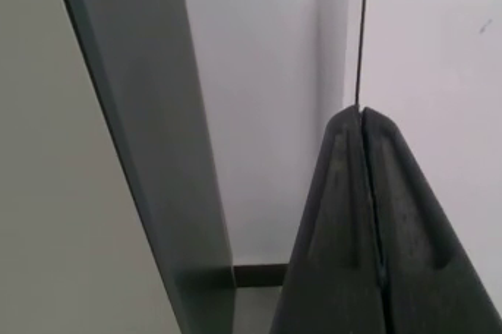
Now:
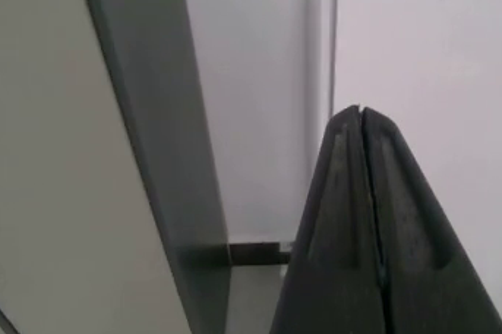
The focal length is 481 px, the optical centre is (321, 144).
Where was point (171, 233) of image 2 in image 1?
[174, 274]
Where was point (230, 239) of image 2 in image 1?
[235, 261]
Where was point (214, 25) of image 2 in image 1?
[219, 44]
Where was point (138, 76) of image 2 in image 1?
[136, 112]
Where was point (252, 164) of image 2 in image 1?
[258, 186]
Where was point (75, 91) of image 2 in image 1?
[65, 132]
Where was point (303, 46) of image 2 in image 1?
[314, 65]
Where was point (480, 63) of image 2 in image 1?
out of view
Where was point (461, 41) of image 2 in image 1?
out of view
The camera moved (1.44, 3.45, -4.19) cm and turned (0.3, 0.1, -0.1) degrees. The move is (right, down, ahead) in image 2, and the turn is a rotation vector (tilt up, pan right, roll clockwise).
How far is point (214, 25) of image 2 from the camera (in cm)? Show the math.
Same point in image 1: (219, 44)
Lens distortion: small
Without the rotation = (219, 44) rotated by (-0.3, -0.1, 0.1) degrees = (218, 46)
Disparity in y = 46 − 25 = 21 px
Pixels from centre = 46 − 144 = -98 px
Depth = (focal length × move down − pixels from centre × move ahead) ÷ disparity = (481 × 3.45 − (-98) × (-4.19)) ÷ 21 = (1659.45 − 410.62) ÷ 21 = 1248.83 ÷ 21 = 59.5 cm
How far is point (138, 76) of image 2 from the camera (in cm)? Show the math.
Same point in image 1: (136, 112)
Lens distortion: small
Without the rotation = (136, 112) rotated by (-0.3, -0.1, 0.1) degrees = (135, 114)
Disparity in y = 114 − 76 = 38 px
Pixels from centre = 114 − 144 = -30 px
Depth = (focal length × move down − pixels from centre × move ahead) ÷ disparity = (481 × 3.45 − (-30) × (-4.19)) ÷ 38 = (1659.45 − 125.7) ÷ 38 = 1533.75 ÷ 38 = 40.4 cm
